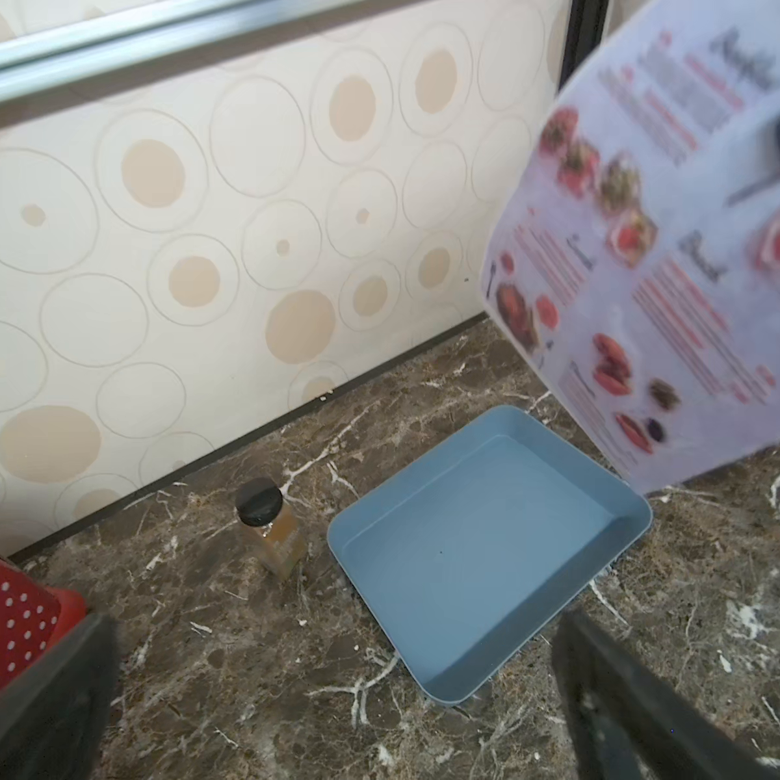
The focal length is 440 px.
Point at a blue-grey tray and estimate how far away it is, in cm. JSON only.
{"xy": [476, 543], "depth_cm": 44.7}
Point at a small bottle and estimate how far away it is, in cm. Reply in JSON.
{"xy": [268, 521], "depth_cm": 39.7}
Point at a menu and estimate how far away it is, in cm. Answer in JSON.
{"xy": [718, 299], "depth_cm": 13.0}
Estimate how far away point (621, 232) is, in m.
0.153
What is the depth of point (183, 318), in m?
0.520
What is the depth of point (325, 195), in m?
0.524
